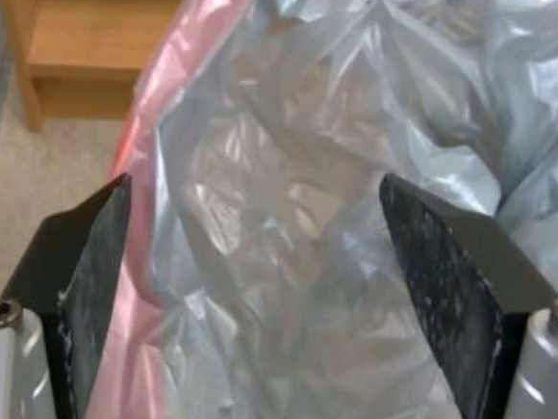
Any idea how far the point at column 94, row 176 is from the point at column 49, row 8? In centimetres, please. Roughly is fine. Say it as you would aloud. thirteen centimetres
distance from camera to the point at column 49, row 8? In centimetres, please. Roughly is fine. Say it as you would aloud. forty-three centimetres
What depth does the camera see the point at column 86, row 125 at? In centimetres, please. Roughly is fine. Say it as you would aloud. forty-seven centimetres
what is distance of the point at column 40, row 173 to the camera
In centimetres, please. Roughly is fine. Say it as you would aloud. forty-three centimetres
